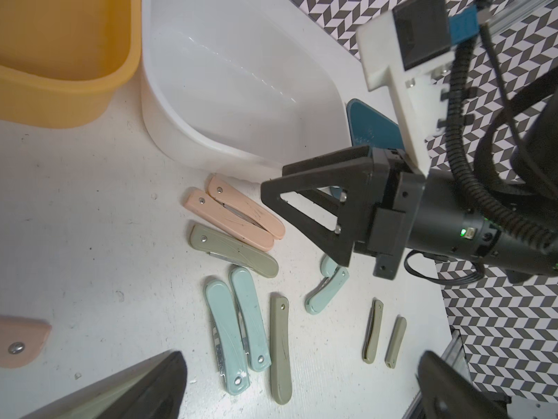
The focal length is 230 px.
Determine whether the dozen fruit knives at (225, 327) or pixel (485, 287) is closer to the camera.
dozen fruit knives at (225, 327)

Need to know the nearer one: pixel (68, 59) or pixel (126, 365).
pixel (126, 365)

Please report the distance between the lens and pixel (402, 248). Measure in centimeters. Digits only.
13.8

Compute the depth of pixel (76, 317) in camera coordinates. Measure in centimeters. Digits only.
16.2

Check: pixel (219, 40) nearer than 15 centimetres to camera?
No

